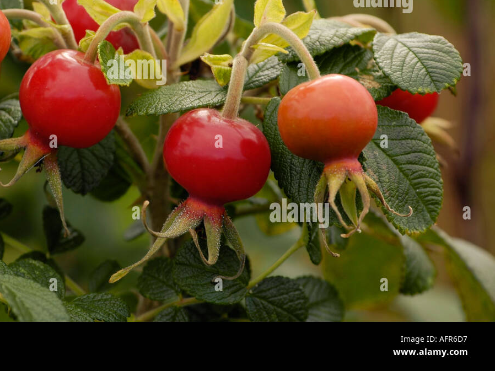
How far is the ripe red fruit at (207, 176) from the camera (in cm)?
49.8
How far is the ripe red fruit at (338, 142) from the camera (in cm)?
48.8
